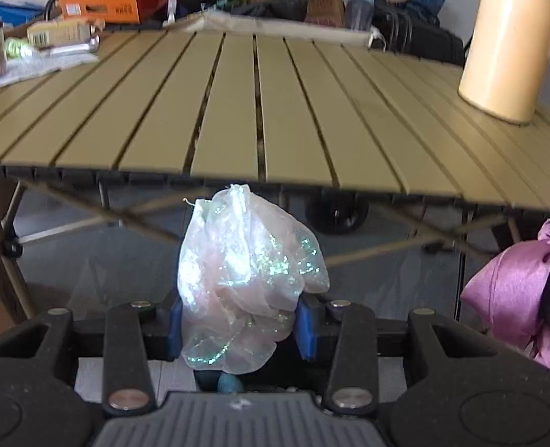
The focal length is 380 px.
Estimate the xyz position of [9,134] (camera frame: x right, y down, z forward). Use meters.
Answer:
(-0.274, -0.088, 0.318)

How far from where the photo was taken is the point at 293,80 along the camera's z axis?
1.655 ft

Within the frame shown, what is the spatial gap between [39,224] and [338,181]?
935 millimetres

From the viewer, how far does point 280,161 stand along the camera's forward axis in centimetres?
32.5

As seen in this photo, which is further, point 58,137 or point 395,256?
point 395,256

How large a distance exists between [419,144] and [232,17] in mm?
552

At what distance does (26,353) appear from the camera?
74 mm

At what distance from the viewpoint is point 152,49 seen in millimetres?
585

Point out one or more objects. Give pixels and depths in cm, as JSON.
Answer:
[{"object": "yellow thermos jug", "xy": [511, 31], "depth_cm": 44.1}, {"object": "cloth", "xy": [542, 282], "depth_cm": 14.1}, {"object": "olive slatted folding table", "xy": [245, 108], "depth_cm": 40.8}]

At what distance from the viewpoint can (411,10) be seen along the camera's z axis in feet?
3.313

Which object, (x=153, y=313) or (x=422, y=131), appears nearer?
(x=153, y=313)

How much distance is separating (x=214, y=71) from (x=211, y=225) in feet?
1.467

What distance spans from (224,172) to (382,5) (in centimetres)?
77.9

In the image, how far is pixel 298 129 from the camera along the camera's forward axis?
0.380 metres

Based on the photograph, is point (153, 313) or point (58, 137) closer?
point (153, 313)

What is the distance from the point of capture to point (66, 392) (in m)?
0.057

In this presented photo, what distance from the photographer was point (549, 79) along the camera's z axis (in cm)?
187.9

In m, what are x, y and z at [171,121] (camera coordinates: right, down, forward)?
(-0.104, -0.103, 0.366)
